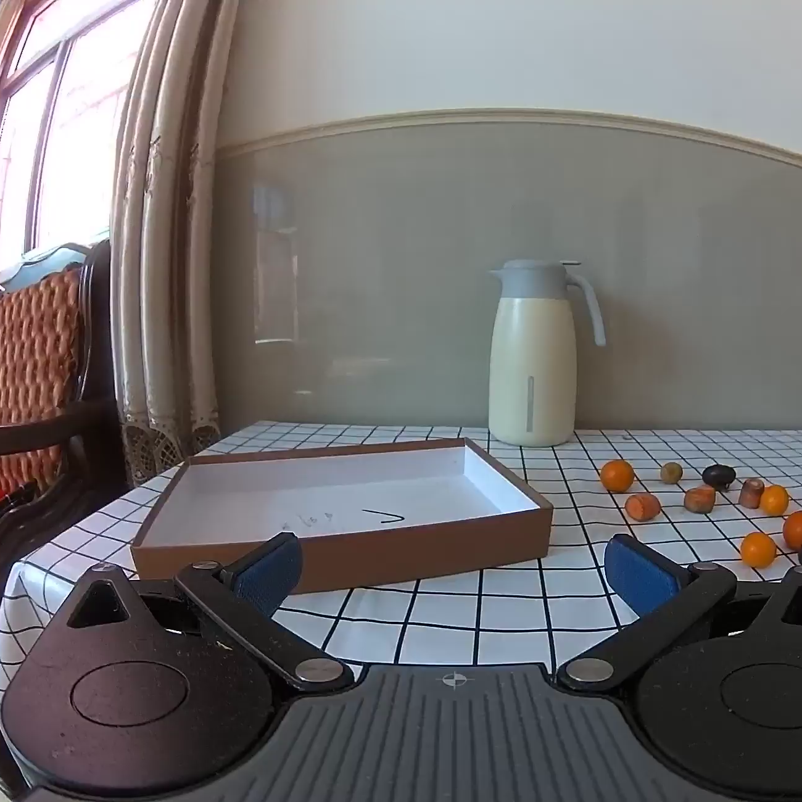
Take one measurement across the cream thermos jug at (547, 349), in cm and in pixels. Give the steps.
Real span ≈ 27.1 cm
Edges: (545, 445), (549, 262)
Apparent span = sqrt((549 - 545)^2 + (445 - 262)^2) = 183 px
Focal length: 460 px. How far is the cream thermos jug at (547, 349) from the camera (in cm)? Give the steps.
Distance from the camera = focal length * real span / apparent span = 460 * 27.1 / 183 = 68.1 cm
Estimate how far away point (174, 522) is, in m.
0.372
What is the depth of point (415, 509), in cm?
46.8
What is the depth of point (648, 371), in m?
0.774
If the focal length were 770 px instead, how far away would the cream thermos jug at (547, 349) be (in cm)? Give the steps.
Distance from the camera = focal length * real span / apparent span = 770 * 27.1 / 183 = 114.0 cm
